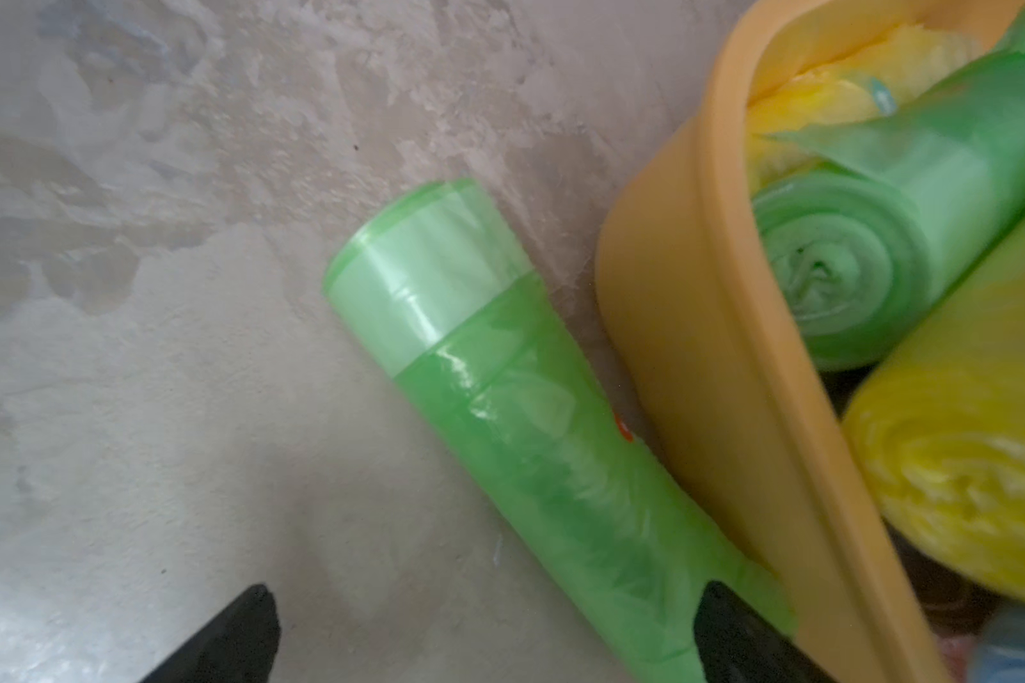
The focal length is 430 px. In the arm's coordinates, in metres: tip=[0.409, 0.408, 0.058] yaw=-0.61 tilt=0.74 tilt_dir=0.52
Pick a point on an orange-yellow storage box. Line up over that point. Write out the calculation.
Orange-yellow storage box: at (729, 392)
Going straight down, the gripper lands at: (439, 577)
Offset right in the image ≈ 0.060 m
Offset up in the image ≈ 0.049 m
Image right, in the arm's axes = (cos(yaw), sin(yaw)) = (cos(-0.61), sin(-0.61)) = (0.820, -0.573)
Image up, in the arm's axes = (-sin(yaw), cos(yaw)) = (0.573, 0.820)
Move = offset right × image right + offset up × image up = 0.060 × (0.820, -0.573) + 0.049 × (0.573, 0.820) = (0.077, 0.006) m
Goal = tip + move = (0.409, 0.408) + (0.077, 0.006) = (0.486, 0.414) m
Length of the move = √(0.077² + 0.006²) = 0.077 m
Already lined up (within 0.02 m)? 0.077 ≥ 0.02, so no
